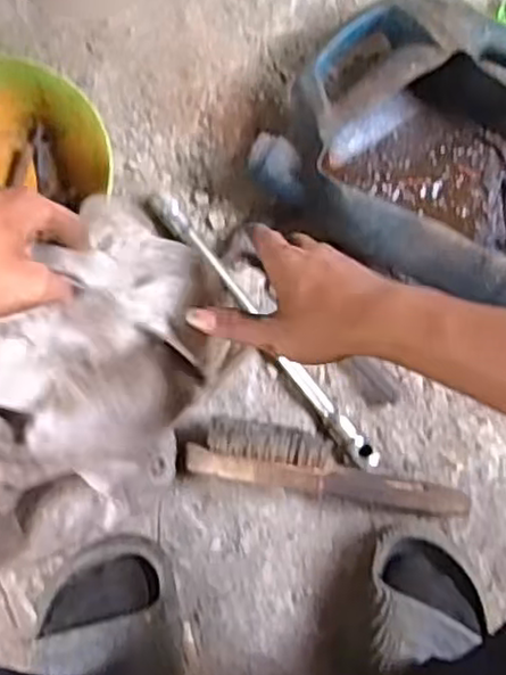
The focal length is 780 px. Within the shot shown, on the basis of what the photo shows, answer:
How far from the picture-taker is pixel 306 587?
682 mm

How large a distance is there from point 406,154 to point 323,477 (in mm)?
311

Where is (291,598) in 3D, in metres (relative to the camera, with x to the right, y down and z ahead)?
(0.032, 0.222, 0.681)

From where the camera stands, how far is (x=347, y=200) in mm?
650

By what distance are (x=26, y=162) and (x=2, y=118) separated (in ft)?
0.147

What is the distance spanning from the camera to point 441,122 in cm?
73.7

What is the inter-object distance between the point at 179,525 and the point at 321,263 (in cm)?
30.8

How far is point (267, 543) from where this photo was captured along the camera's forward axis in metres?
0.689

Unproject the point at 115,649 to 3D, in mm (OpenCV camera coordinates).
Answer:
(-104, 233, 596)

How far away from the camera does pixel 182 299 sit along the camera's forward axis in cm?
56.8

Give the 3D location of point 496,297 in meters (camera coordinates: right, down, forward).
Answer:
(0.199, -0.033, 0.648)

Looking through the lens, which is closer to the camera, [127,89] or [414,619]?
[414,619]

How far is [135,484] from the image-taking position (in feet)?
2.071

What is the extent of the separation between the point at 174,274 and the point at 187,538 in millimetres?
249

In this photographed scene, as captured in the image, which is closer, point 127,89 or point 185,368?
point 185,368

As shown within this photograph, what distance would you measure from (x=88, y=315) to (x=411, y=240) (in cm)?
29.2

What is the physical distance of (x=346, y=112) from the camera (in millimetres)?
664

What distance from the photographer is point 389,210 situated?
0.649 m

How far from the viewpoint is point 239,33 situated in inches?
29.31

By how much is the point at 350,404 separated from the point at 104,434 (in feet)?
0.808
